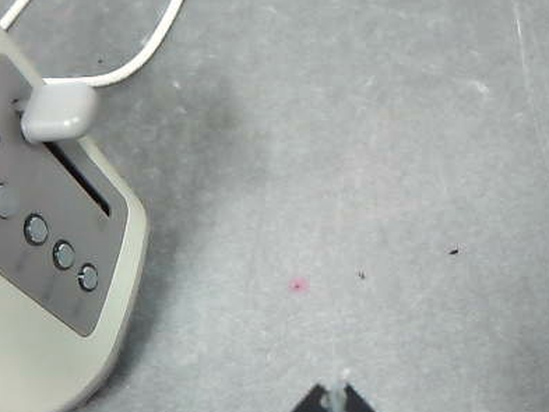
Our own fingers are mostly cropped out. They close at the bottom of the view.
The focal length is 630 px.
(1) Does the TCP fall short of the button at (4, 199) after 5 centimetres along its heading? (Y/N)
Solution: Y
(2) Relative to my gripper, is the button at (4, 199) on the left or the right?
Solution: left
